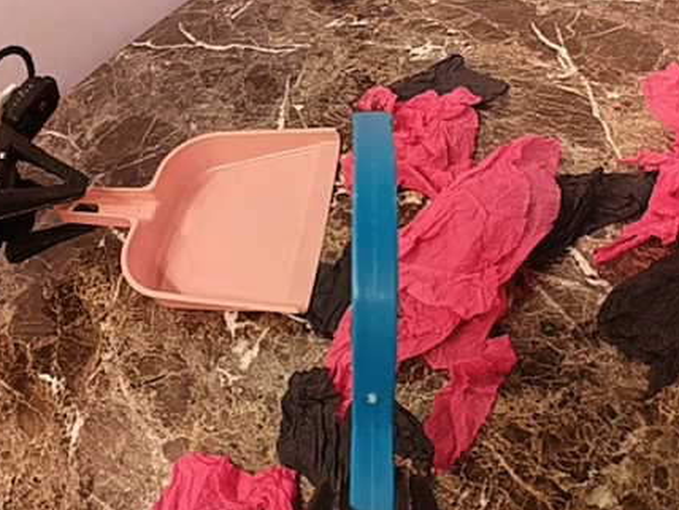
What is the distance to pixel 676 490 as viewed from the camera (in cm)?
18.7

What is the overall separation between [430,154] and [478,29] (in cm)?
16.7

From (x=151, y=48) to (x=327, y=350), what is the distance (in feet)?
1.568

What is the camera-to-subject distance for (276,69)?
0.467 m

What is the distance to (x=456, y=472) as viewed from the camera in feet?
0.741

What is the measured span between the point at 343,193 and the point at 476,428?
176 mm

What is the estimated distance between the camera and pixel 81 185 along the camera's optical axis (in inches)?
13.20

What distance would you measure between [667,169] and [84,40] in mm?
664

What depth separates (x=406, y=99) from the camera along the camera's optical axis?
14.46 inches

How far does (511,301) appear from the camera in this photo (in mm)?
267

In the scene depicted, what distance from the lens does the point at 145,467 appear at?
27.1 cm

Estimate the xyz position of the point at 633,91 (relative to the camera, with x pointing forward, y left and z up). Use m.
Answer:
(0.325, -0.203, 0.111)

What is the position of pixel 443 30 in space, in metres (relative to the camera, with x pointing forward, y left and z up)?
(0.428, -0.087, 0.189)

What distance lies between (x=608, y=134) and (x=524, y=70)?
0.090 m

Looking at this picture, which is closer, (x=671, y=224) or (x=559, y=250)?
(x=671, y=224)

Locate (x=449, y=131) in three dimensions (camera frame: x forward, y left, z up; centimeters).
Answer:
(33.5, -7.0, 7.8)

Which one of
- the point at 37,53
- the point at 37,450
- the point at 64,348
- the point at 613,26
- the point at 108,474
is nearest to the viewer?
the point at 108,474

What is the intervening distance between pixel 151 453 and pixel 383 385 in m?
0.232

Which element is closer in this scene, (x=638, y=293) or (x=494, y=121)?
(x=638, y=293)

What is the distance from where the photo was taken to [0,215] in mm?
311

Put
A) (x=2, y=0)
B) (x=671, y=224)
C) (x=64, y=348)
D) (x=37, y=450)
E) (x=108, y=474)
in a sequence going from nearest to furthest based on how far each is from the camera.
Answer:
(x=671, y=224)
(x=108, y=474)
(x=37, y=450)
(x=64, y=348)
(x=2, y=0)

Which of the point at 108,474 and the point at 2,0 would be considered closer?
the point at 108,474

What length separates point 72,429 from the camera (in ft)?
0.983
